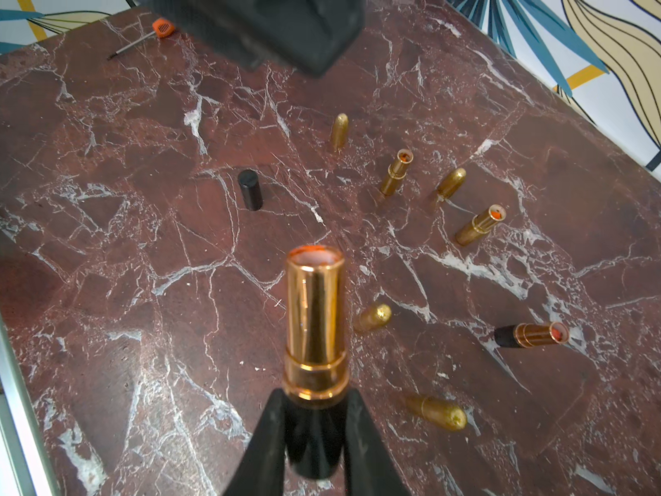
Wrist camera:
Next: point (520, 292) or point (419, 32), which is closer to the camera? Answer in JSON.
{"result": "point (520, 292)"}
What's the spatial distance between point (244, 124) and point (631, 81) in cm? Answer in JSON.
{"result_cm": 51.4}
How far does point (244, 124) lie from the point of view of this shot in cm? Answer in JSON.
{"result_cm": 34.7}
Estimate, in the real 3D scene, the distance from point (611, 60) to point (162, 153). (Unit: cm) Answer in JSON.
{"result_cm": 59.8}
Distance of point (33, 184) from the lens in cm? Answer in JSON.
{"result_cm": 28.6}
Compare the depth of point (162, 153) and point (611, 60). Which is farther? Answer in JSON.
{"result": "point (611, 60)"}
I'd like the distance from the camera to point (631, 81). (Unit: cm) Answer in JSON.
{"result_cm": 39.6}
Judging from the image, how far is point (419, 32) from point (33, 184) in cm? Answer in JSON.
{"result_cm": 55.5}
